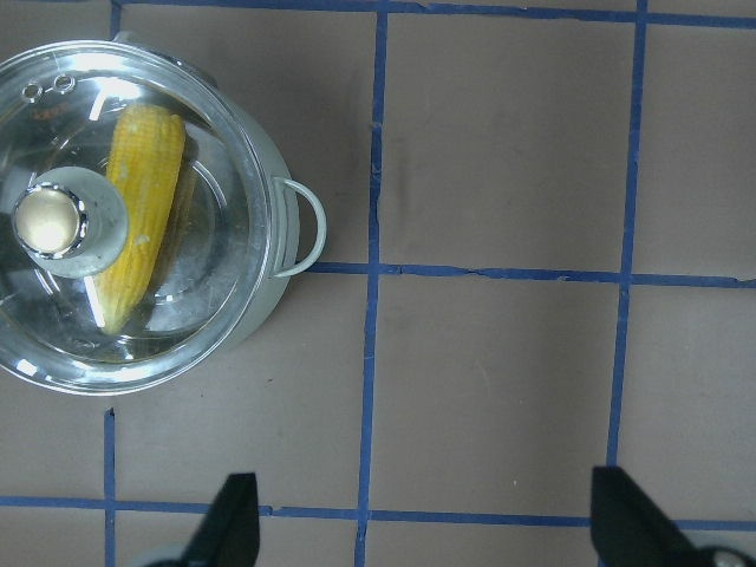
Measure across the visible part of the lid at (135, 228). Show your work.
Real size ≈ 24.0 cm
Opposite edges: (135, 47), (135, 389)
Size in the image = 389 − 47 = 342 px
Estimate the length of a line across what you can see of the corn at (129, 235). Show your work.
Real size ≈ 17.8 cm
Opposite edges: (109, 334), (156, 106)
Size in the image = √((156 − 109)² + (334 − 106)²) = 233 px
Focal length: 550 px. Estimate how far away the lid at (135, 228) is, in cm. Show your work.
Depth = focal length × real size ÷ size in the image = 550 × 24.0 ÷ 342 = 38.6 cm
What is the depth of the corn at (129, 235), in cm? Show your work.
Depth = focal length × real size ÷ size in the image = 550 × 17.8 ÷ 233 = 42.0 cm
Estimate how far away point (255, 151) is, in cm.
37.5
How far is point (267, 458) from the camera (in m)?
0.52
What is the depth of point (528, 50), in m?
0.50
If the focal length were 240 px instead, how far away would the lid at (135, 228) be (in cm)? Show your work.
Depth = focal length × real size ÷ size in the image = 240 × 24.0 ÷ 342 = 16.8 cm
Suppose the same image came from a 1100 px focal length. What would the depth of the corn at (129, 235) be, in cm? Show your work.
Depth = focal length × real size ÷ size in the image = 1100 × 17.8 ÷ 233 = 84.0 cm
